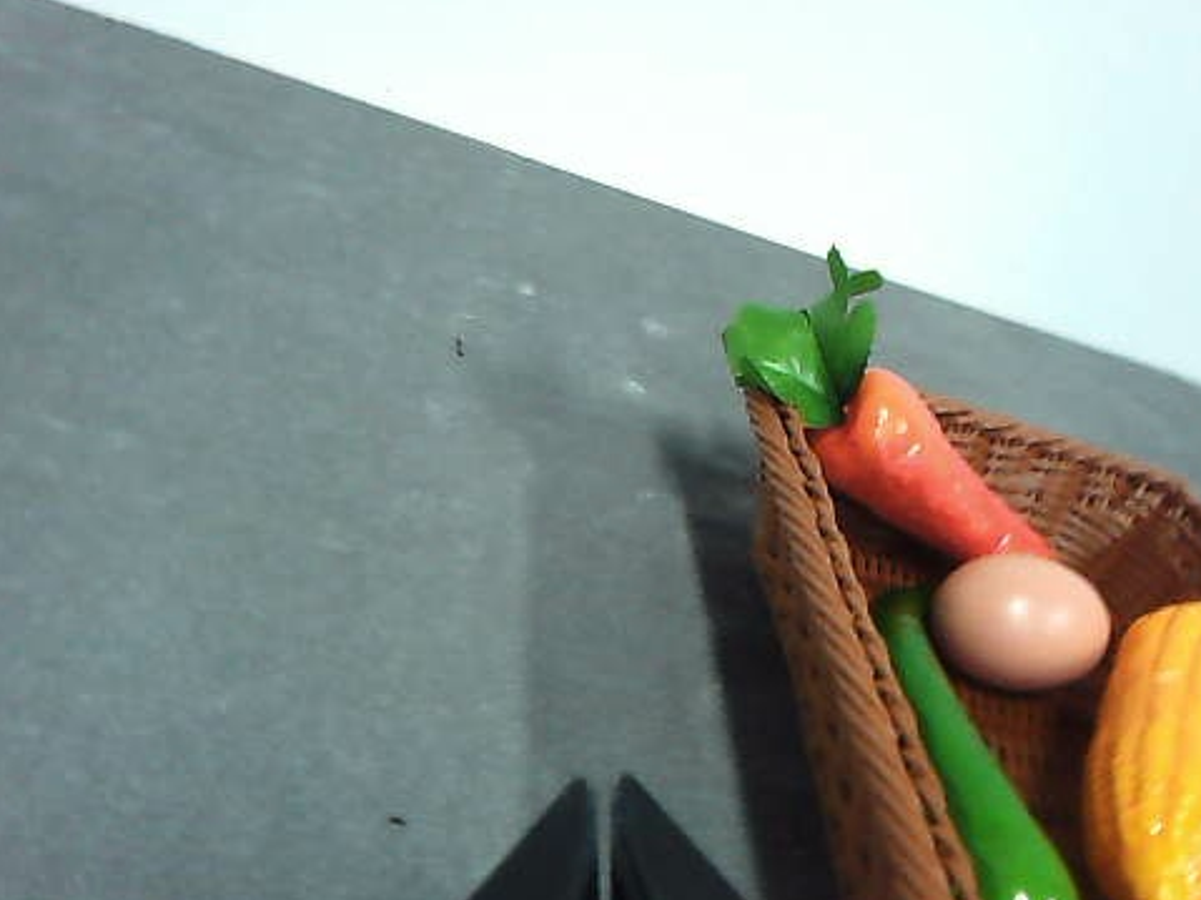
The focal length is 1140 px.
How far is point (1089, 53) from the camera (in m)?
0.707
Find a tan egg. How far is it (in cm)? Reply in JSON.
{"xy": [1019, 620], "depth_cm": 35.8}
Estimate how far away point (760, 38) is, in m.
0.689
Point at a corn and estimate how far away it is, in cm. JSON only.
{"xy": [1179, 753], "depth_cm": 30.4}
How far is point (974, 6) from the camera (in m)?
0.687
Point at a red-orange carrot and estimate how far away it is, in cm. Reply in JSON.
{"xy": [891, 457], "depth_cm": 37.9}
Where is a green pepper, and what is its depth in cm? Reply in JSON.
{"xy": [1024, 883], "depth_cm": 26.2}
